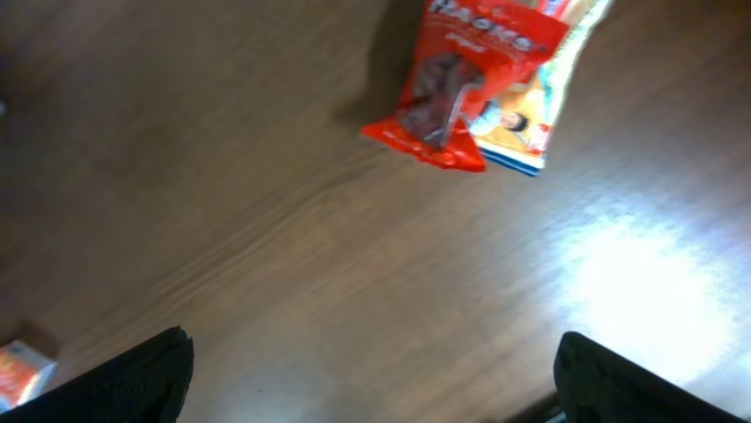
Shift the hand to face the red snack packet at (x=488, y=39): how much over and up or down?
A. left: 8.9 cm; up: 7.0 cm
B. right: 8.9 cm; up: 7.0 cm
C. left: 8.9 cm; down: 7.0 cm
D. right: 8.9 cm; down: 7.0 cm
B
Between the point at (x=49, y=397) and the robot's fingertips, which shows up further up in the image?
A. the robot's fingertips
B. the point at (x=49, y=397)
A
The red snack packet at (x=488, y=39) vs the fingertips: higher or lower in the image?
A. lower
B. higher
B
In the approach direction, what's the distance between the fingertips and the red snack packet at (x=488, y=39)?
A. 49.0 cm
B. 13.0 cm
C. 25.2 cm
C
